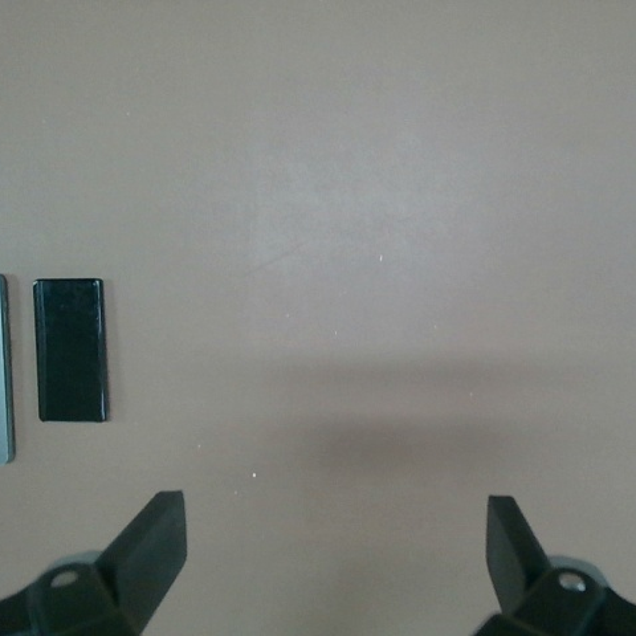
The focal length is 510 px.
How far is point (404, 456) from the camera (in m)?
0.569
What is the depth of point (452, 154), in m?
0.542
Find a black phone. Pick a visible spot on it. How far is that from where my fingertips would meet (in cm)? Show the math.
Where the fingertips would meet: at (341, 506), depth ≈ 16.4 cm
Black phone: at (68, 304), depth ≈ 55.0 cm
Forward = object depth - fingertip depth = 55.0 - 16.4 = 38.6 cm
Right of the fingertips ≈ -32.1 cm
Down from the fingertips ≈ -7.7 cm
Straight-line distance = sqrt(forward^2 + right^2 + down^2) = sqrt(38.6^2 + (-32.1)^2 + (-7.7)^2) = 50.8 cm
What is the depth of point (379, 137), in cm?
54.1
